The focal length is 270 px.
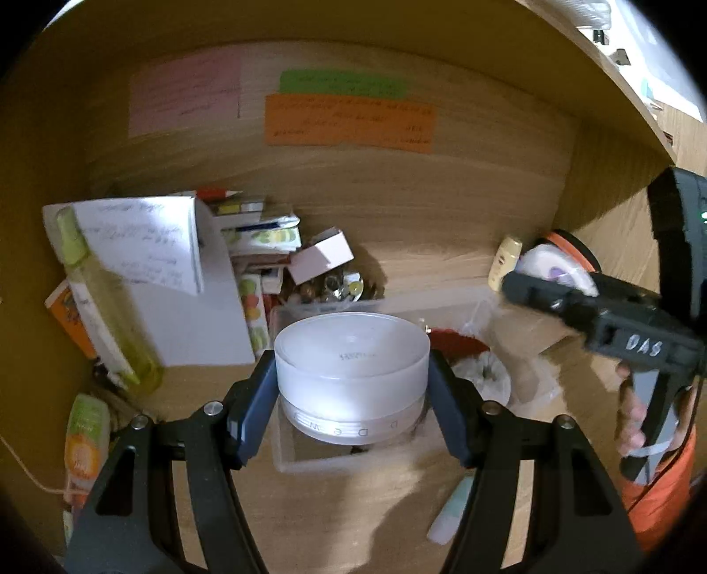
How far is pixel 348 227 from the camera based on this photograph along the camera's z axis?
0.358m

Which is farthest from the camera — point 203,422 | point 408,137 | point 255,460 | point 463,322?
point 463,322

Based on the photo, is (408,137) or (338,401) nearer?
(338,401)

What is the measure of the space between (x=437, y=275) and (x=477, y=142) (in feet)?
0.747

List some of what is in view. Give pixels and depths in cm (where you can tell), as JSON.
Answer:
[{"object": "clear plastic bin", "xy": [283, 455]}, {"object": "small box", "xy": [322, 256], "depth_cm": 29.3}, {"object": "tub", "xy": [556, 269], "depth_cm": 17.3}, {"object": "yellow-green bottle", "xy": [110, 318]}, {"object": "frosted white round jar", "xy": [352, 366], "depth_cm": 9.2}, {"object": "mint tube", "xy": [450, 507], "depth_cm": 16.4}]

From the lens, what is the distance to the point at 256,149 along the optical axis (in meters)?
0.269

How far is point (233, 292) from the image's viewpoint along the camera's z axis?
0.748ft

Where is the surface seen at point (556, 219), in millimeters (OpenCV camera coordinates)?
(410, -133, 422)

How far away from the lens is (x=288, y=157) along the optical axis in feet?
0.934

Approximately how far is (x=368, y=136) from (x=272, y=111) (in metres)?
0.117

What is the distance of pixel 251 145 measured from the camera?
264 mm

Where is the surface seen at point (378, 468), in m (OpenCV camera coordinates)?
(0.023, 0.168, 0.206)

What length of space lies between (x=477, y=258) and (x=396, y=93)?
311 mm

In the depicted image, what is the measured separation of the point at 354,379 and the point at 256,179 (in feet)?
0.925

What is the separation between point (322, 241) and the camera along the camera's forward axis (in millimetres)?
290

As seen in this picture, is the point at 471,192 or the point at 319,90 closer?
the point at 319,90

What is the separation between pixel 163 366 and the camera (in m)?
0.260

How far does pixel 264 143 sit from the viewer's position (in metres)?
0.267
